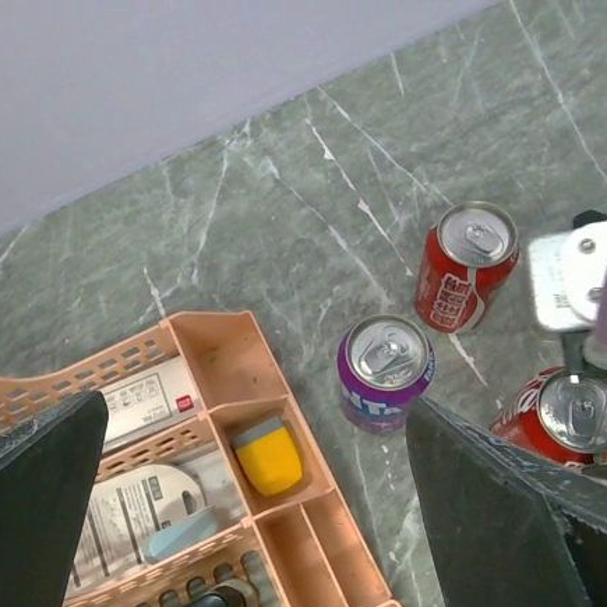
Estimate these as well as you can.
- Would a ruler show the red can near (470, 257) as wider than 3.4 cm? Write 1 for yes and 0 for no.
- 1
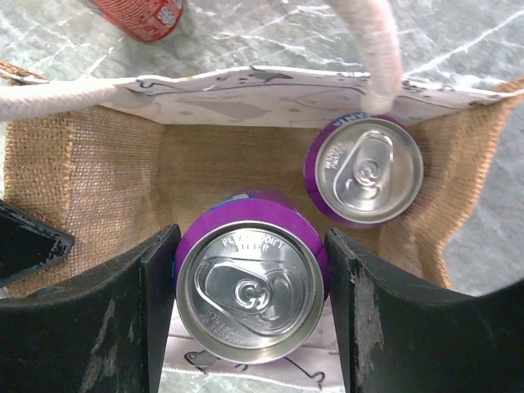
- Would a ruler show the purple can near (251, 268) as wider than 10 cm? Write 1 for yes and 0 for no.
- 0
